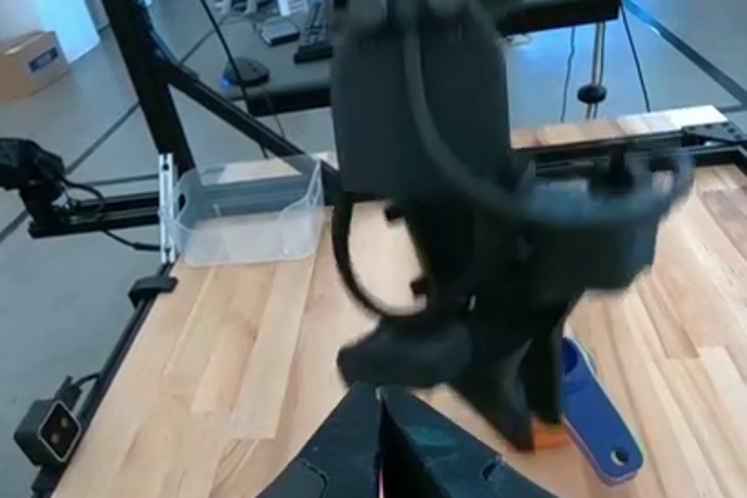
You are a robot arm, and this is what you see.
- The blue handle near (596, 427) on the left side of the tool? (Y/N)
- N
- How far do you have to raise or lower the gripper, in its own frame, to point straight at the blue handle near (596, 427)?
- down: 6.3 in
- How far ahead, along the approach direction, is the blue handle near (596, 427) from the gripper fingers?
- 9.7 in
